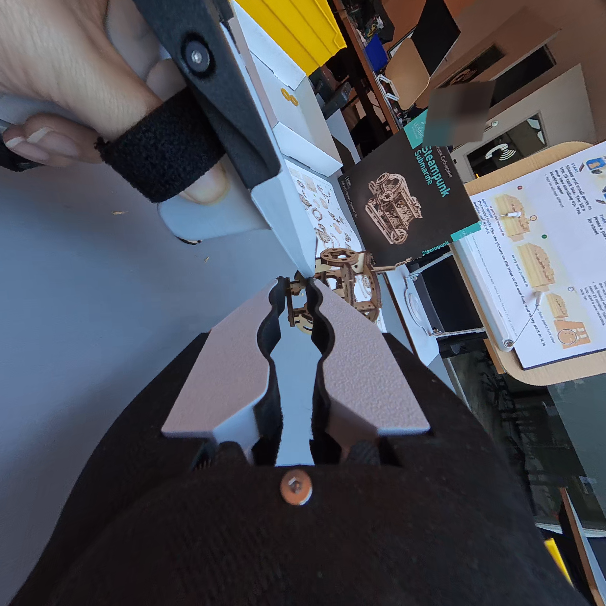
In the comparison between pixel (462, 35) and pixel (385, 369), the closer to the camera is pixel (385, 369).
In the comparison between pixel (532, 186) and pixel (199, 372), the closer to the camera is pixel (199, 372).
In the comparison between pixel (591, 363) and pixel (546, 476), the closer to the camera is pixel (591, 363).
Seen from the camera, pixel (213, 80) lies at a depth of 2.7 inches.
